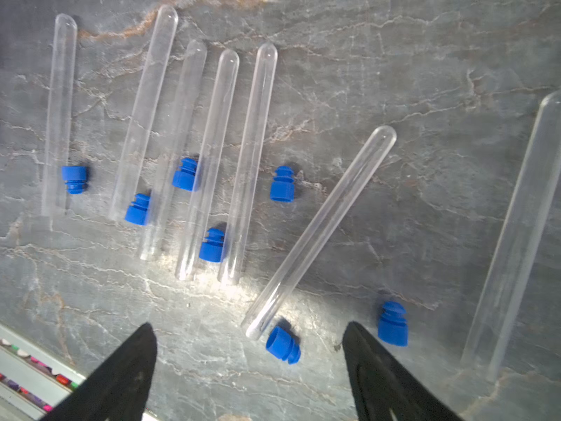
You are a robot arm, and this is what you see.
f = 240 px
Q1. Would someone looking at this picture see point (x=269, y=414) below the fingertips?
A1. yes

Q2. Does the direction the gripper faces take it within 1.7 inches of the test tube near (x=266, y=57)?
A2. no

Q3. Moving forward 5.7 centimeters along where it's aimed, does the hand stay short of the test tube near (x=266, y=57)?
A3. yes

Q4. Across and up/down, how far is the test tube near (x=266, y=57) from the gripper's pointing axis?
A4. right: 0.4 inches, up: 3.9 inches

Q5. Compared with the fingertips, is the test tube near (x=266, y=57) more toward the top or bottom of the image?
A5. top

